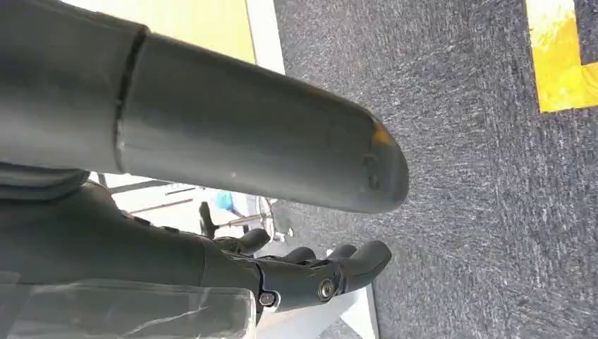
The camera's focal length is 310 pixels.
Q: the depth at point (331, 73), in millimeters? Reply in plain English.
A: Approximately 1006 mm.
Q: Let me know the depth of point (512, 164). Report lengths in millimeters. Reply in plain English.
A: 550 mm.
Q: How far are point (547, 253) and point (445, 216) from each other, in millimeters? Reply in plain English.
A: 212 mm
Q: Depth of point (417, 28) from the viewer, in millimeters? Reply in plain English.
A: Depth: 672 mm.
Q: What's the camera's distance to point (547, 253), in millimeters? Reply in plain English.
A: Depth: 529 mm.
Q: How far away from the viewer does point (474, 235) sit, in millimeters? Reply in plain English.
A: Depth: 654 mm.
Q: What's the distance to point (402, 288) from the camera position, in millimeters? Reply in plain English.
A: About 917 mm from the camera.
